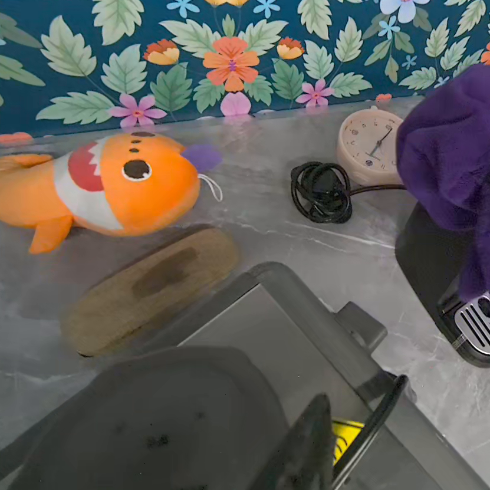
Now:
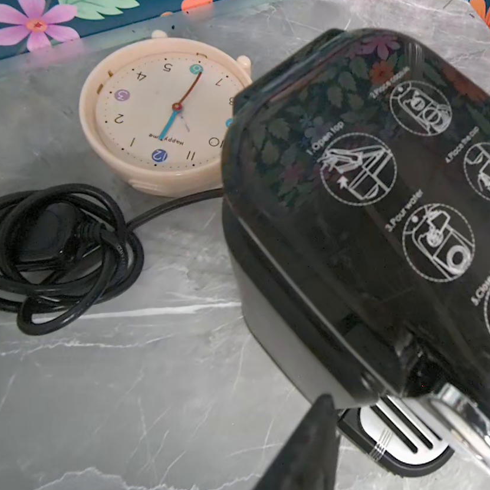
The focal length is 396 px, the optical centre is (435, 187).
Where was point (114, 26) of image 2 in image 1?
[343, 102]
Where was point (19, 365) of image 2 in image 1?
[295, 242]
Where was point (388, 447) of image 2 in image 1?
[468, 337]
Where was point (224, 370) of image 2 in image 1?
[384, 276]
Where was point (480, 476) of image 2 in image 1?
out of view
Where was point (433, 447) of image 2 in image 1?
out of view
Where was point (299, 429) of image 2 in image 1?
on the gripper
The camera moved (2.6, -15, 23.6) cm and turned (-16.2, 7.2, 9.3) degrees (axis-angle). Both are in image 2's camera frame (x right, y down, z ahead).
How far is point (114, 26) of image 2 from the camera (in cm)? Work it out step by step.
In image 1: (343, 102)
Lens distortion: small, but non-square pixels can throw off triangulation
Depth ≈ 38.2 cm
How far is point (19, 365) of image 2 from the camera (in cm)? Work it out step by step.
In image 1: (295, 242)
Lens distortion: small, but non-square pixels can throw off triangulation
Depth ≈ 25.6 cm
